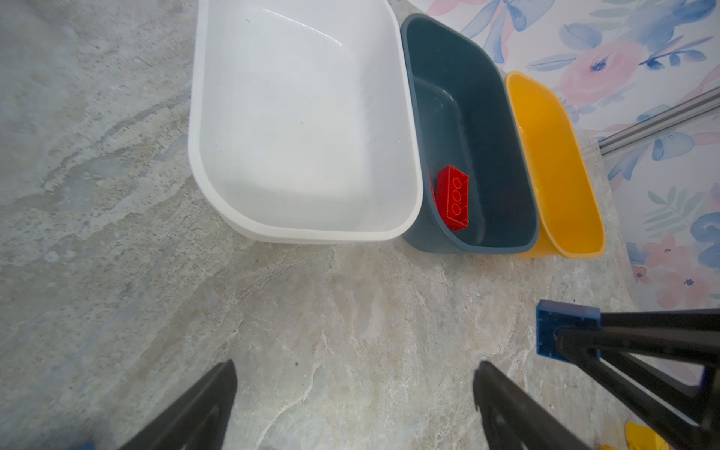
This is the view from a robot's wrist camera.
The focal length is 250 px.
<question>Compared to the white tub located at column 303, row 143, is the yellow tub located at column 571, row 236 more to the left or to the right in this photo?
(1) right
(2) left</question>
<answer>1</answer>
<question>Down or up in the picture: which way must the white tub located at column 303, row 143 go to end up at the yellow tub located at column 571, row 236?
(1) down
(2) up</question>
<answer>1</answer>
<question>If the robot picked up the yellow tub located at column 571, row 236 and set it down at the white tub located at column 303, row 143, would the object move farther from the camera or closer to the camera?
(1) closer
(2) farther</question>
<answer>1</answer>
